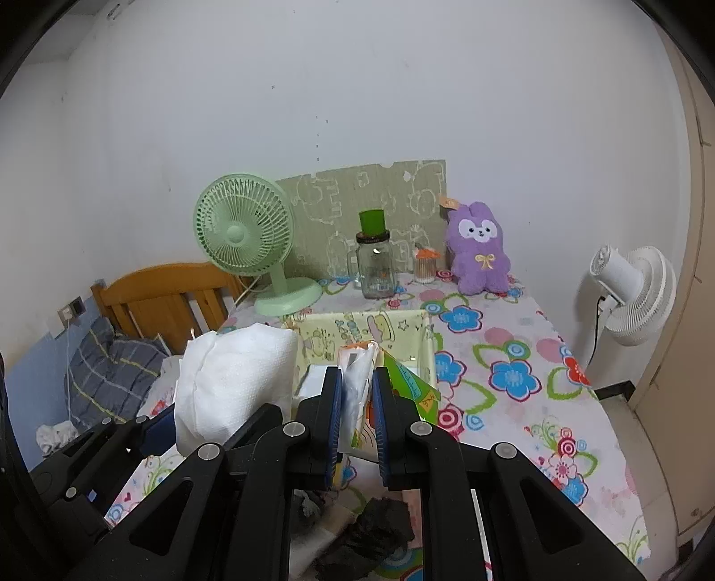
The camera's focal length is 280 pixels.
What's the 3D distance pixel <300, 252> to pixel <422, 357>?
Options: 20.0 in | 37.5 in
-> 20.0 in
How far is pixel <376, 364> from me, looking through this camera?
Options: 10.6 in | 5.0 in
-> 5.0 in
How far is pixel <528, 430> located from pixel <376, 364>?
Options: 5.5 in | 10.5 in | 19.9 in | 37.7 in
-> 10.5 in
What depth would a depth sensor at the camera report for pixel <376, 148>?
Options: 33.5 in | 50.1 in | 22.4 in | 15.0 in
-> 22.4 in
Quick one: depth of pixel <389, 301>?
Options: 11.5 in | 23.1 in | 16.3 in
-> 23.1 in
Estimate the extra distance from the camera to pixel <407, 154> compared with pixel <528, 430>.
Options: 6.0 in | 49.0 in | 12.1 in | 24.4 in
-> 12.1 in
